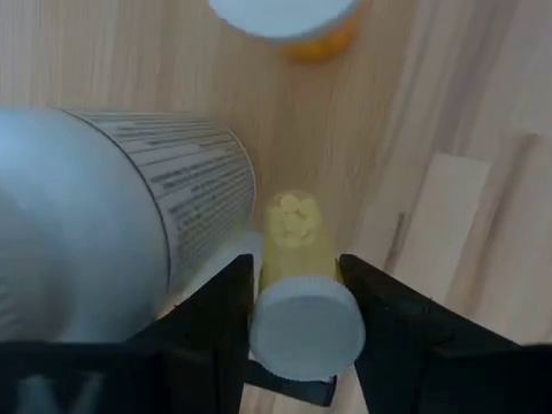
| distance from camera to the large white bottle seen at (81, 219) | 66 millimetres |
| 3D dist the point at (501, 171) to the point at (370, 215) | 99 millimetres |
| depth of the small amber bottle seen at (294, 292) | 76 millimetres |
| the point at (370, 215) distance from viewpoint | 301 millimetres |
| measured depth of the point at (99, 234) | 68 millimetres |
